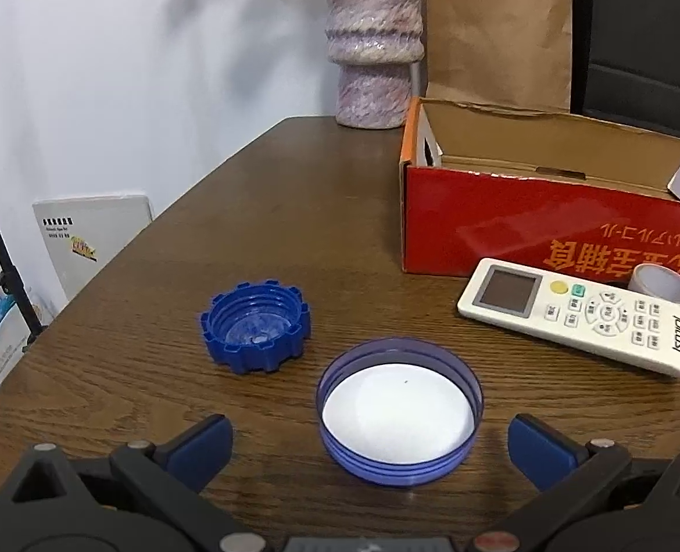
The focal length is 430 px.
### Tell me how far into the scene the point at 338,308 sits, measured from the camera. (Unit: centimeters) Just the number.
24.0

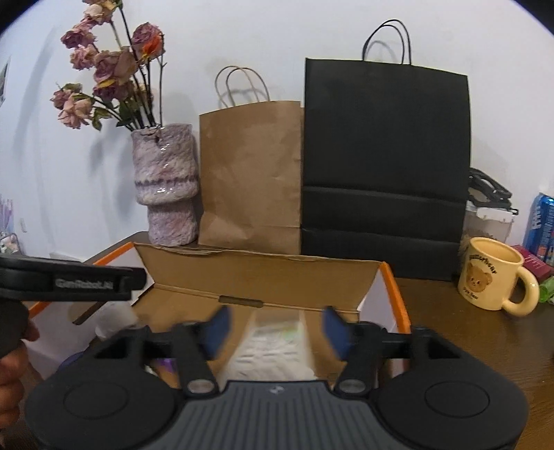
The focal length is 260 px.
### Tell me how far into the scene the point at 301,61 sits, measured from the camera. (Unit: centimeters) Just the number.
37.9

